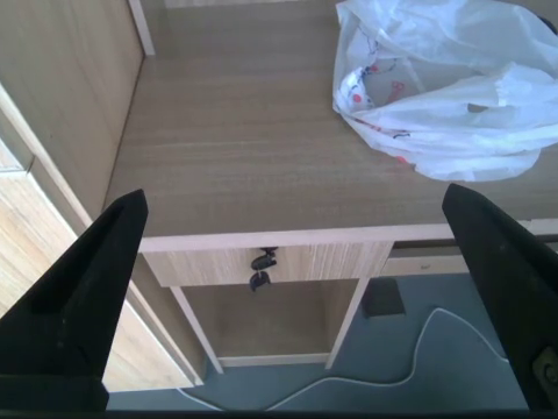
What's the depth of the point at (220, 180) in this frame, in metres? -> Approx. 0.426 m.
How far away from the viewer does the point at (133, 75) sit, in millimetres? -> Approx. 520 mm.
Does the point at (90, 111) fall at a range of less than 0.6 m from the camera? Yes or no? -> Yes.
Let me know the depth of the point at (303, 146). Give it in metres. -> Approx. 0.460 m.
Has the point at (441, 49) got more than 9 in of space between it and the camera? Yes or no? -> Yes.
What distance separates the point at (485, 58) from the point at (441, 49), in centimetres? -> Approx. 5.8 cm.
